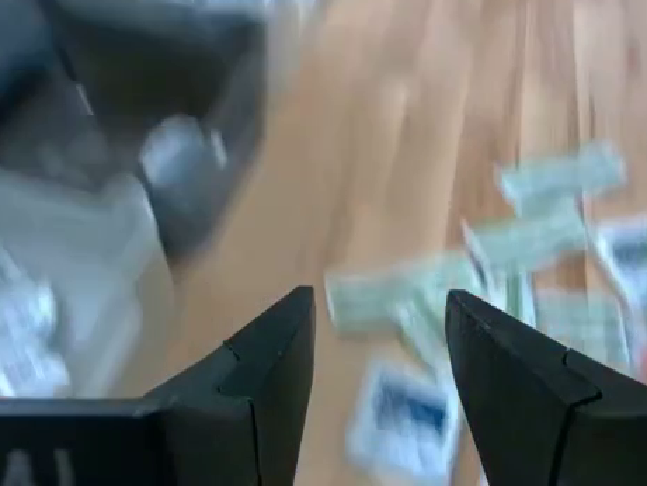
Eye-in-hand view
Relative to the hand, does the white bin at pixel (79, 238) fall on the left or right?
left
How far in front of the tool tip does the white bin sit along the approach axis, ignoring sideways offset?
13 centimetres
